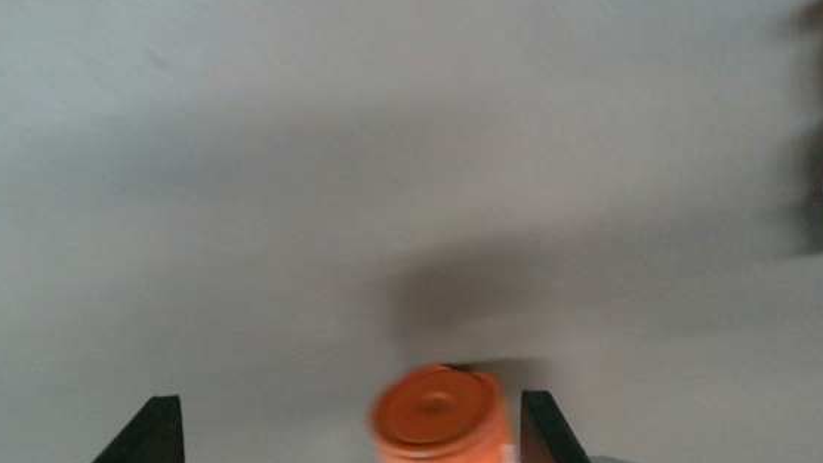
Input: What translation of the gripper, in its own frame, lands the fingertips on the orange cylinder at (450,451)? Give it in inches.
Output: 1.1 inches to the right, then 0.8 inches down, then 0.5 inches forward
